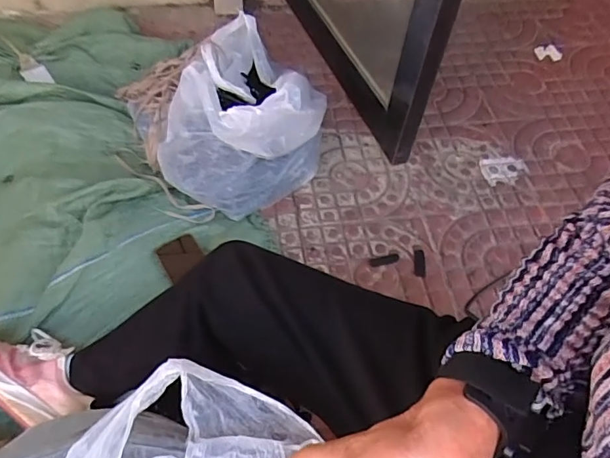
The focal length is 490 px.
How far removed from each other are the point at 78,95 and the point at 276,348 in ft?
2.642

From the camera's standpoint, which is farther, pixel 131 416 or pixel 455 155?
pixel 455 155

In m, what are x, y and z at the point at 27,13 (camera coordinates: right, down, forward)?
(-0.717, -0.555, 1.245)

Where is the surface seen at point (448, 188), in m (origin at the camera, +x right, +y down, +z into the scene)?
(0.312, -0.087, 1.079)

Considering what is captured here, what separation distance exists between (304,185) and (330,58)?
35.8cm

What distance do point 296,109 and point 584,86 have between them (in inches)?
37.89

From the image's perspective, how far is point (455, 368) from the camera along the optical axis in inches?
11.55

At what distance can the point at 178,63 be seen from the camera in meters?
1.005

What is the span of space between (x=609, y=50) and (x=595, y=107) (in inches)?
12.72

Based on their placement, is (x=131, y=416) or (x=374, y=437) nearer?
(x=374, y=437)

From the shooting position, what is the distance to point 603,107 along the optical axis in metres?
1.326

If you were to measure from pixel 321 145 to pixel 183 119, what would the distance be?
33.5 centimetres

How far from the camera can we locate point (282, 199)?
3.287ft

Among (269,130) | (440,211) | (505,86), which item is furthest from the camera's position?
(505,86)

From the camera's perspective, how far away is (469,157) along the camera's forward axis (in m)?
1.170

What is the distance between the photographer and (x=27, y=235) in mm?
879

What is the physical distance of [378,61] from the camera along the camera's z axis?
1358mm

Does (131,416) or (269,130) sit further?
(269,130)

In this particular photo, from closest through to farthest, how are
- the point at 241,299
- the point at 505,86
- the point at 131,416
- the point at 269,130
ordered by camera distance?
1. the point at 131,416
2. the point at 241,299
3. the point at 269,130
4. the point at 505,86

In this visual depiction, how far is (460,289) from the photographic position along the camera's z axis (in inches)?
36.16

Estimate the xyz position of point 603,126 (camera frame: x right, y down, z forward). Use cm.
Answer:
(74.7, -25.6, 127.1)

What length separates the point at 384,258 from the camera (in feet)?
3.054

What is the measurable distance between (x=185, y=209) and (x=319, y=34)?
0.550 m
